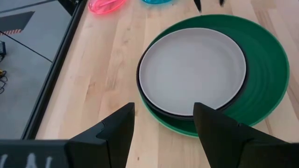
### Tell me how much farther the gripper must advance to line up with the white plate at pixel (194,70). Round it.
0.19 m

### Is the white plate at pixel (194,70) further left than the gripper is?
No

